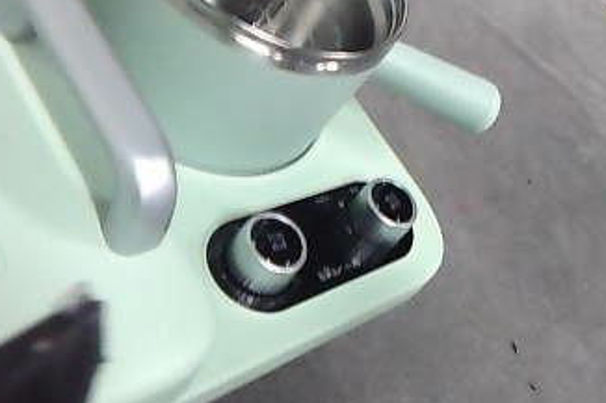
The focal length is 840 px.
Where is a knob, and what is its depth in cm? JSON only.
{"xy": [266, 253], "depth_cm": 38.2}
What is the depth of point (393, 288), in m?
0.438
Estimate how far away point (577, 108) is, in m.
0.791
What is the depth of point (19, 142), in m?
0.328
